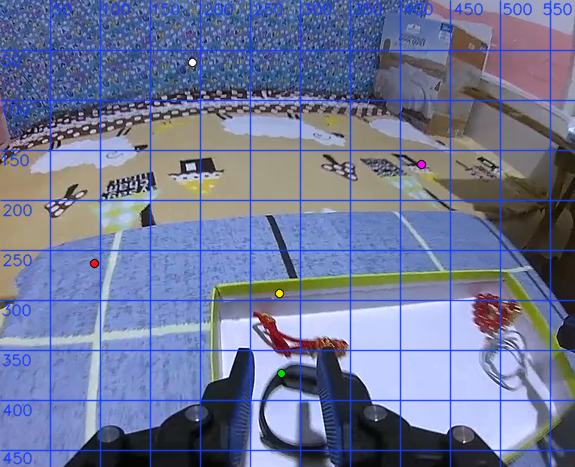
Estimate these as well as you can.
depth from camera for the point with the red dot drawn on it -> 0.230 m
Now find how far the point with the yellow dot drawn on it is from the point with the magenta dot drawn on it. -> 0.713 m
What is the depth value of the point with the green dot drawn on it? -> 0.153 m
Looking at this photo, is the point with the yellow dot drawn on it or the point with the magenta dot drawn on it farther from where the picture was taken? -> the point with the magenta dot drawn on it
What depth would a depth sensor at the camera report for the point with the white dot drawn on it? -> 0.999 m
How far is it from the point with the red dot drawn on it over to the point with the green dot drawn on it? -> 0.198 m
